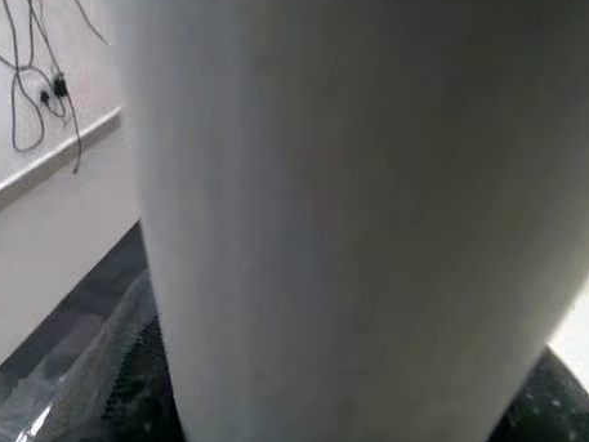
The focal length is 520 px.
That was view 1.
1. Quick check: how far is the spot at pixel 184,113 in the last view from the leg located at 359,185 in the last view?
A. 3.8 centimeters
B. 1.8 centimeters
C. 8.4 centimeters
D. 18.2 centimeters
B
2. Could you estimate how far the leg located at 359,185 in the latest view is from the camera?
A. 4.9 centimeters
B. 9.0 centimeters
A
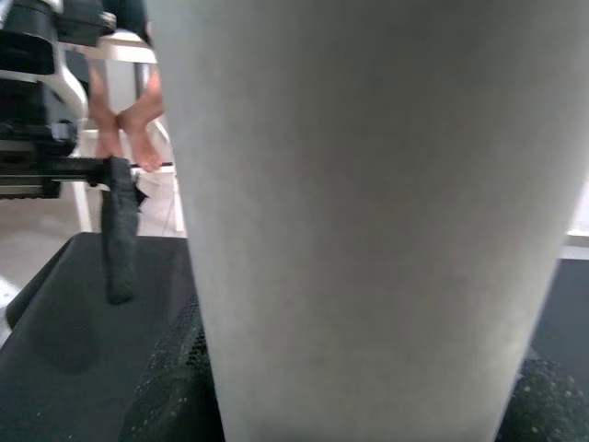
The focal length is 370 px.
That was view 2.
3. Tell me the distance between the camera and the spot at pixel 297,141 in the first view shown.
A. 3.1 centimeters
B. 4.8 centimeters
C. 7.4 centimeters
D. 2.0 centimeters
B
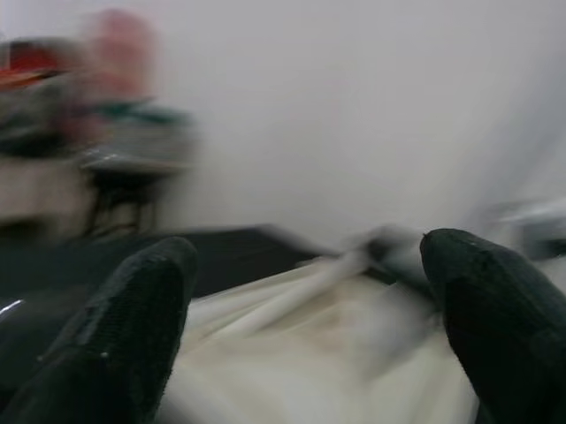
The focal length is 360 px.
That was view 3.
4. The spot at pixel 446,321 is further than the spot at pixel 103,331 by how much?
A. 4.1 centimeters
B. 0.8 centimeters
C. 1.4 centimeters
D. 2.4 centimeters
D
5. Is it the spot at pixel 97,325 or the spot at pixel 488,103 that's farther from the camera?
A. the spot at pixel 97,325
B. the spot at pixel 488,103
B
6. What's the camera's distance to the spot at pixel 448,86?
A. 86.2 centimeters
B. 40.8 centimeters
A
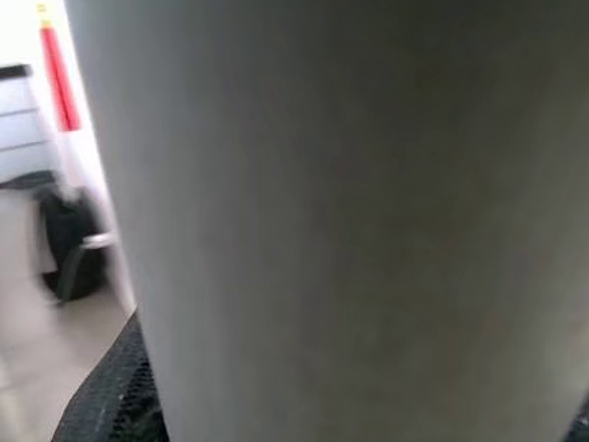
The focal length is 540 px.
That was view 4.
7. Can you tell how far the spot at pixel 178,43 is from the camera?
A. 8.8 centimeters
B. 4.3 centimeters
B
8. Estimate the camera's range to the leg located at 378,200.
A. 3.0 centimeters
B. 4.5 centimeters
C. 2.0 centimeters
B
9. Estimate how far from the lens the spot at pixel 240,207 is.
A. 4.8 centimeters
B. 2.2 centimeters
A
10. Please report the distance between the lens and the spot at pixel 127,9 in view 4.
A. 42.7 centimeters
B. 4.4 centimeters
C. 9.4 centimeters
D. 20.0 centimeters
B
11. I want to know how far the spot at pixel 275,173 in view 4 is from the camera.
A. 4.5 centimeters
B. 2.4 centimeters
A
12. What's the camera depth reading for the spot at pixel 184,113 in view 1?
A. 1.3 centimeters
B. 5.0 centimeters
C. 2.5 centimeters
B
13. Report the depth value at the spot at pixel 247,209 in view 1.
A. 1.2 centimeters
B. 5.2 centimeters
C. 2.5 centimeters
B
